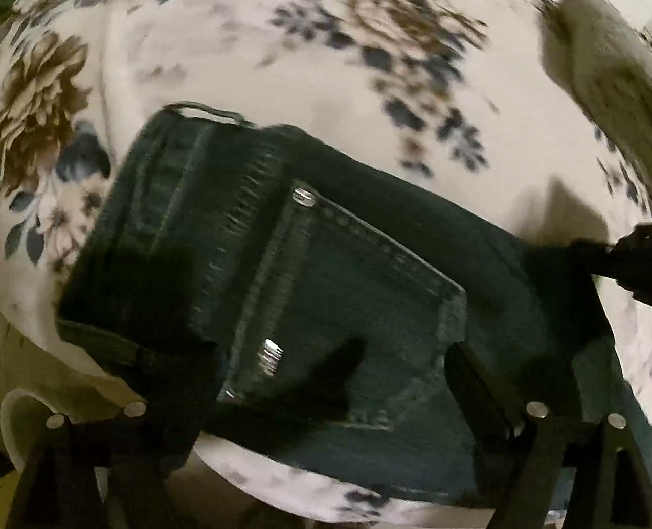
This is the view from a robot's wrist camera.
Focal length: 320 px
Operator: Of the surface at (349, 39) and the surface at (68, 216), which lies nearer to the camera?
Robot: surface at (68, 216)
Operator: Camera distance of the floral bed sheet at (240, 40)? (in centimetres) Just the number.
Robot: 19.7
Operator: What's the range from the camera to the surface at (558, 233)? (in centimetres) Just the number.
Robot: 22.0
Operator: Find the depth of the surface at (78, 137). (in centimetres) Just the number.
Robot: 17.3
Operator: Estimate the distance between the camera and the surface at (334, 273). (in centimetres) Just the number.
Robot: 16.5
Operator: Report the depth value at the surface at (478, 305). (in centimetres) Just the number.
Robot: 18.4
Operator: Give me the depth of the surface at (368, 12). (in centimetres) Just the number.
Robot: 21.6
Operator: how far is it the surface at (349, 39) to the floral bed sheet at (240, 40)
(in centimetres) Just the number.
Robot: 8.9
